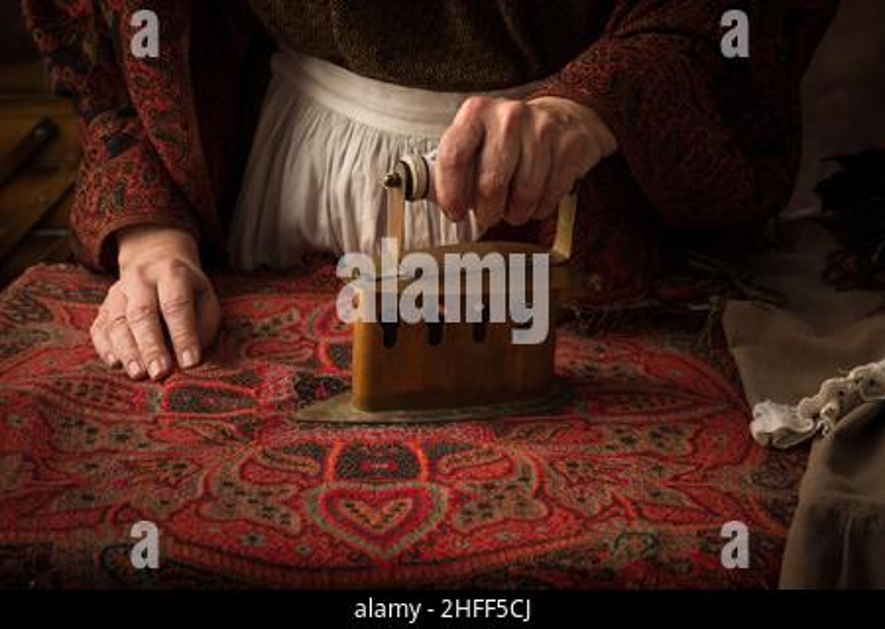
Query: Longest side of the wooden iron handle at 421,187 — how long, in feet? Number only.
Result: 0.4
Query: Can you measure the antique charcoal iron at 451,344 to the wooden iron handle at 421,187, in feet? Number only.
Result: 0.4
